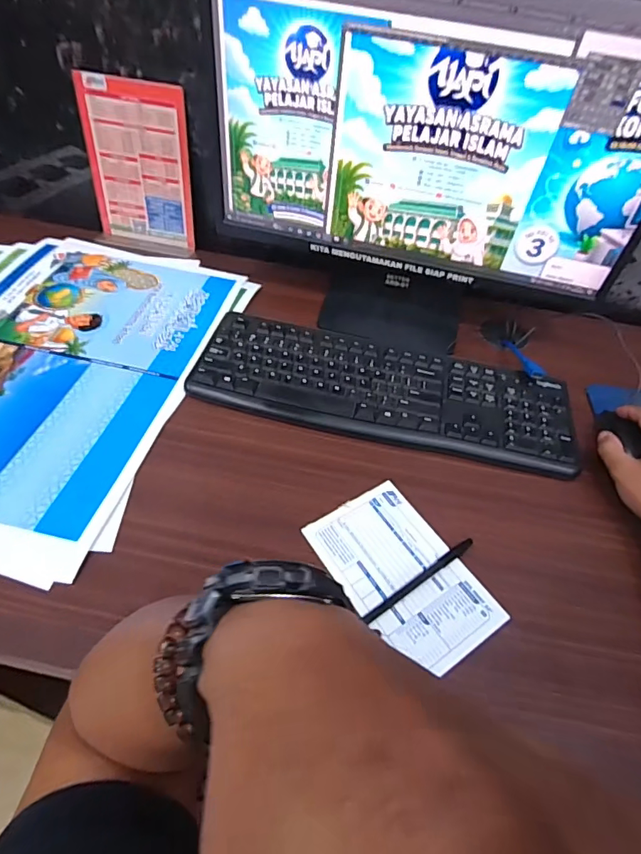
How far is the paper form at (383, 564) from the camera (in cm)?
41.4
